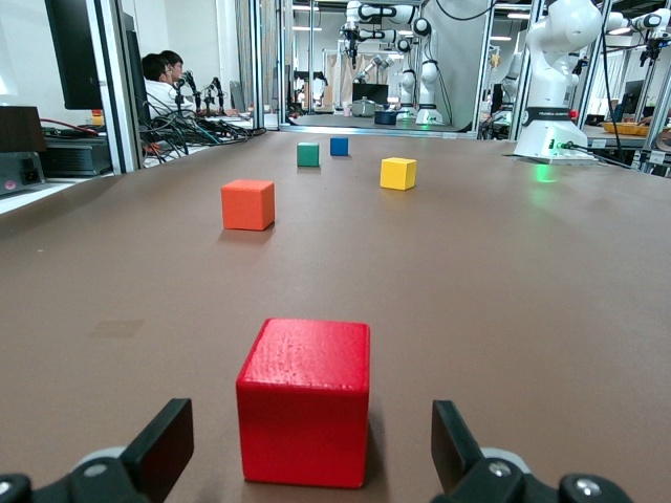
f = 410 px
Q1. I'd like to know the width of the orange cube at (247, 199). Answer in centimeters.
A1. Something like 5.9cm.

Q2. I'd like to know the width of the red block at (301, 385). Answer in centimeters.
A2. Something like 4.7cm.

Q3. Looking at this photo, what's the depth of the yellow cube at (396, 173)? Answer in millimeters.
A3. Close to 720mm.

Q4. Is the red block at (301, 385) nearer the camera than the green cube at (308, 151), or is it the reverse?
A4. That would be the red block.

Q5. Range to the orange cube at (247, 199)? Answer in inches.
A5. The depth is 18.0in.

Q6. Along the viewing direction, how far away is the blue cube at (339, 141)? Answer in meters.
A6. Its depth is about 1.149m.

